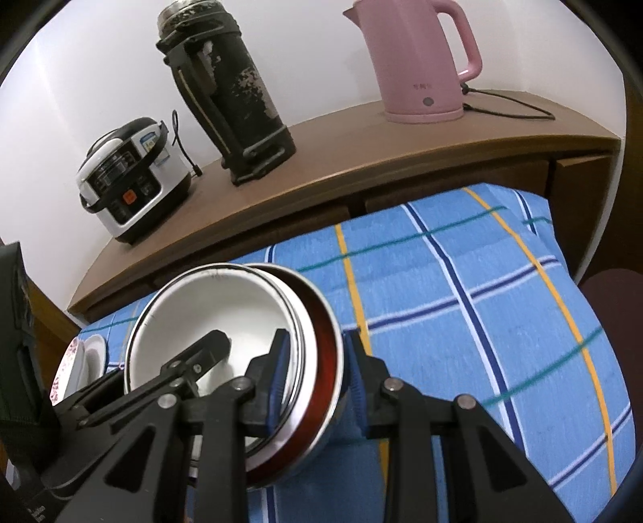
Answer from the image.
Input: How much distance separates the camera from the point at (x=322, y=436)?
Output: ~3.1 inches
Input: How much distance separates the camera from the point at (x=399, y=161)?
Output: ~9.4 inches
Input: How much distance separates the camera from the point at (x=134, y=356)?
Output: ~4.3 inches
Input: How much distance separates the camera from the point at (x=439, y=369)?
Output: ~5.3 inches
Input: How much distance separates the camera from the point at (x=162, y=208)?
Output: ~14.5 inches
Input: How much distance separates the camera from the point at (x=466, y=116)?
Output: ~11.0 inches
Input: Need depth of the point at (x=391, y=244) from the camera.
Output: ~8.6 inches
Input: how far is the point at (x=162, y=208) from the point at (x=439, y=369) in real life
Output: ~17.9 inches
